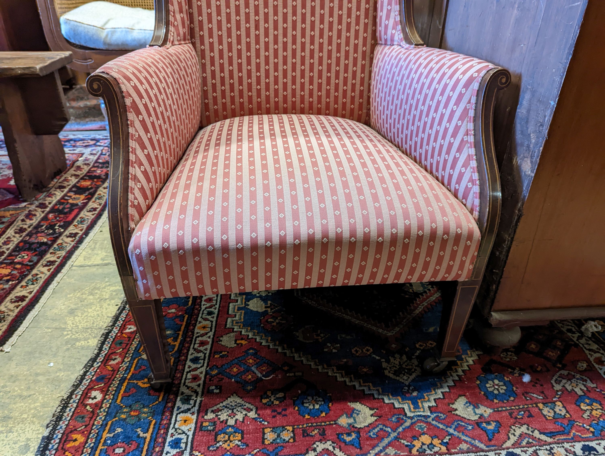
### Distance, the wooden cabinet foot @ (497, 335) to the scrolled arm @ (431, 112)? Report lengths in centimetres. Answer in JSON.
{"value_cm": 46.3}

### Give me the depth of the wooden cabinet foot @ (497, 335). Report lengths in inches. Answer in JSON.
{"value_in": 40.8}

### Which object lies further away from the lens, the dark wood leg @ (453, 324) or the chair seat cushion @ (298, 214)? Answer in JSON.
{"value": "dark wood leg"}

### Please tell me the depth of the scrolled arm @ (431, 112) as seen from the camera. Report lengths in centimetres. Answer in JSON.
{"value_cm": 93.8}

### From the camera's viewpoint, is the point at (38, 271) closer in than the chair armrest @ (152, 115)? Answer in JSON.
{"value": false}

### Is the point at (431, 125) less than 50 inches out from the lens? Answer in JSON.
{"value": true}

